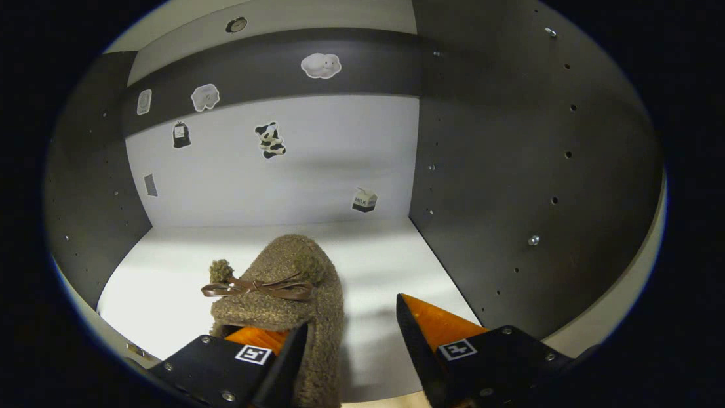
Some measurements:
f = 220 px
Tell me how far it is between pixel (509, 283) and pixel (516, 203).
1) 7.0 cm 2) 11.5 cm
1
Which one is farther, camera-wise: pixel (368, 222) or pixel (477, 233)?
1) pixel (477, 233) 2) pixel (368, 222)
2
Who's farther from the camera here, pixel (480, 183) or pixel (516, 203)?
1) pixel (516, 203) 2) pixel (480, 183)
2
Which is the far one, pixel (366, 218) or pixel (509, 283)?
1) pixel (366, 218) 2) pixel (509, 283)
1
